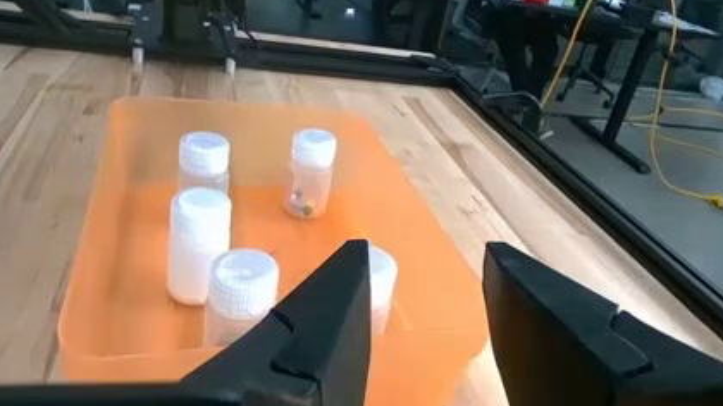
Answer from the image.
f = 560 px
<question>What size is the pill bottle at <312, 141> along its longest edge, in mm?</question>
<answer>68</answer>
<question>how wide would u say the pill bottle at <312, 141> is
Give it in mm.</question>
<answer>30</answer>
